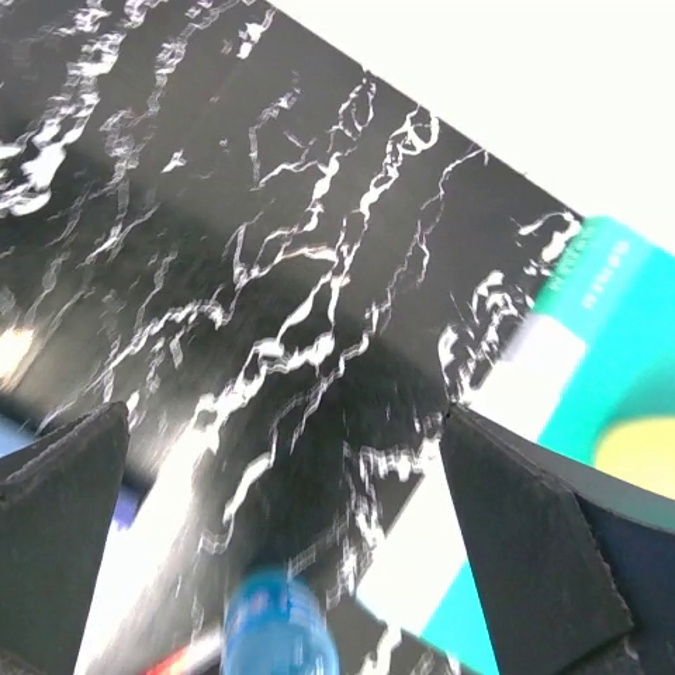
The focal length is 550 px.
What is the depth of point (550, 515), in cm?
8.7
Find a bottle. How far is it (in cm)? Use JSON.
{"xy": [276, 633], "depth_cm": 29.8}
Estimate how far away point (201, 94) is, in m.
0.374
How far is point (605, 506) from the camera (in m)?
0.078
